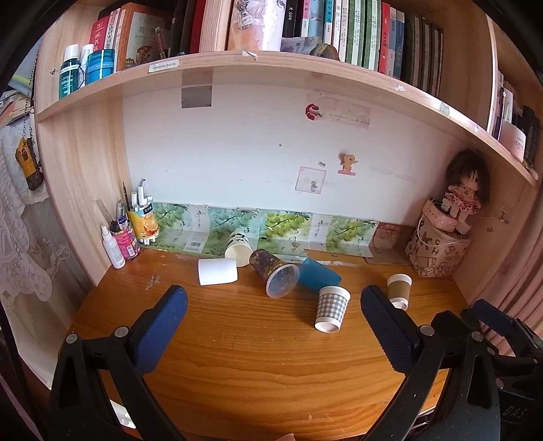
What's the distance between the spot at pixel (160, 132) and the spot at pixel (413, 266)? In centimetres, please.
It's about 87.5 centimetres.
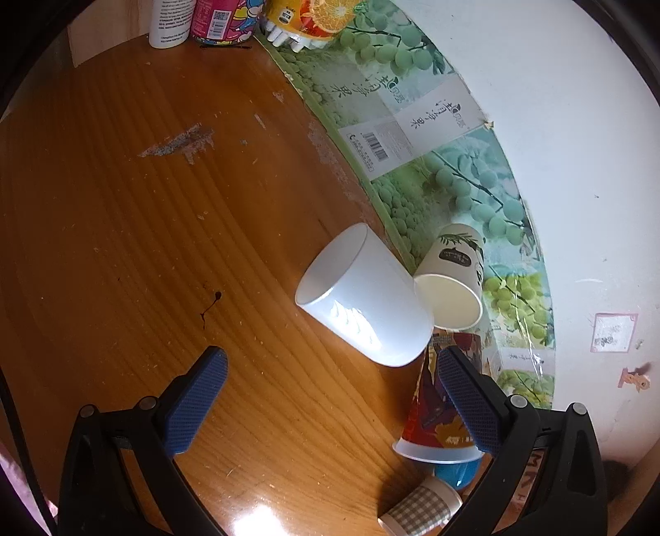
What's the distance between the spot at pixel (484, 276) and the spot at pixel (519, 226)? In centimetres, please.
It's about 9.1 centimetres.
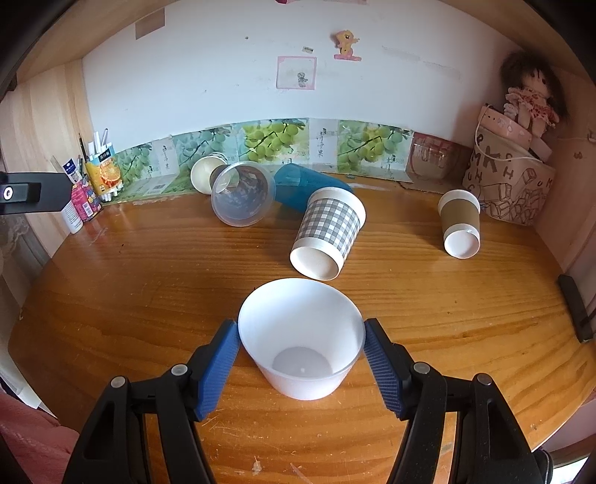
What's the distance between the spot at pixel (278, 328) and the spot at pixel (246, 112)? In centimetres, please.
It's about 42.5 centimetres.
